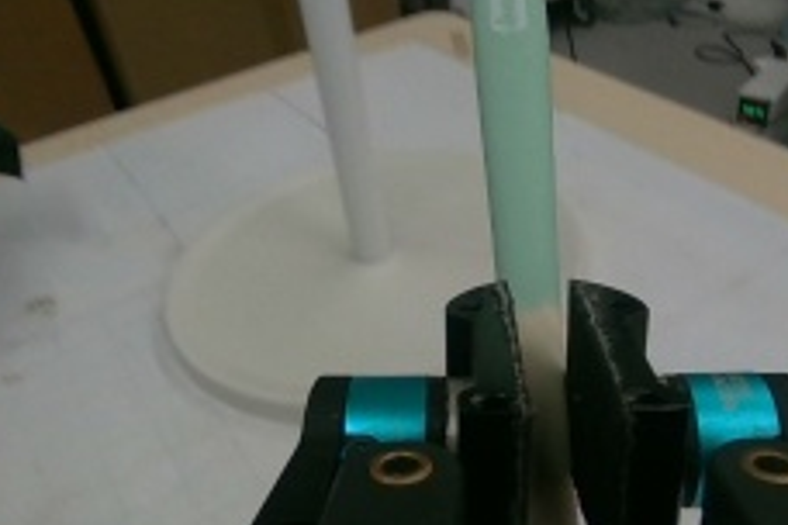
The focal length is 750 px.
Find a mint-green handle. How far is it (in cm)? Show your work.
Location: (509, 25)
Edge pixels: (481, 113), (550, 110)
Size in the image = √((550 − 481)² + (113 − 110)²) = 69 px
Physical size ≈ 1.1 cm
Depth = focal length × physical size ÷ size in the image = 750 × 1.1 ÷ 69 = 12.0 cm
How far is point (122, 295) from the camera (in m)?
0.39
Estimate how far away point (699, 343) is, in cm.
32.0
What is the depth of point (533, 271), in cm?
11.3
